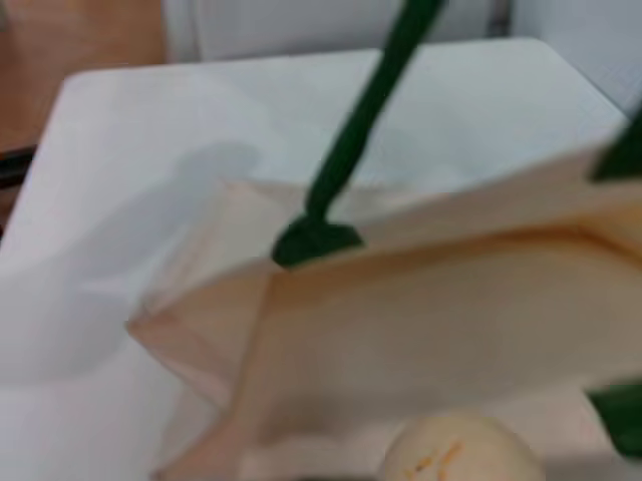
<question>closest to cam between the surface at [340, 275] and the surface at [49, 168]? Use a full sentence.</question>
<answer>Measured from the camera, the closer of the surface at [340, 275] and the surface at [49, 168] is the surface at [340, 275].</answer>
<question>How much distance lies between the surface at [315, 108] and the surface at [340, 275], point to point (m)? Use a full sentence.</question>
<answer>A straight line from the surface at [315, 108] to the surface at [340, 275] would be 0.264 m long.</answer>
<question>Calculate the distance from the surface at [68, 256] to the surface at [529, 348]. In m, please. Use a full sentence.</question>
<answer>The distance of the surface at [68, 256] from the surface at [529, 348] is about 0.323 m.</answer>
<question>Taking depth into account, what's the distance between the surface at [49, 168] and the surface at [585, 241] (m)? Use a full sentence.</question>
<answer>Measured in 3D, the distance from the surface at [49, 168] to the surface at [585, 241] is 0.441 m.</answer>
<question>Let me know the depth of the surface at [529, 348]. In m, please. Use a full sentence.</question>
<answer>The picture puts the surface at [529, 348] at a depth of 0.352 m.</answer>
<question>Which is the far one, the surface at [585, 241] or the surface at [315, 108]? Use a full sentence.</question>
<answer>For the surface at [585, 241] versus the surface at [315, 108], the deeper object is the surface at [315, 108].</answer>
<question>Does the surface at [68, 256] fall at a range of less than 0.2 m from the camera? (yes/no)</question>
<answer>no</answer>
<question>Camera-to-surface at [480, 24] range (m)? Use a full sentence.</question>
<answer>The surface at [480, 24] has a depth from the camera of 0.779 m.</answer>
